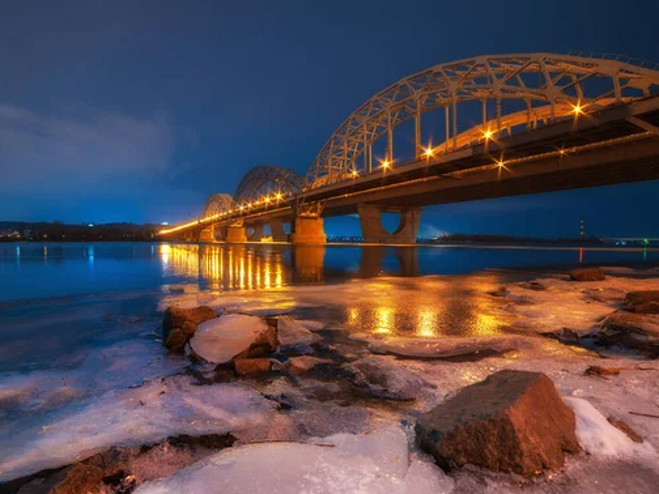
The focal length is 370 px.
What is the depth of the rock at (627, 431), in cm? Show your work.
Endpoints: (609, 417), (642, 443)
Actual size ≈ 39.1 cm
Size in the image = √((642 - 609)² + (443 - 417)²) = 42 px
Distance from the camera = focal length · actual size / size in the image = 370 · 39.1 / 42 = 344.5 cm
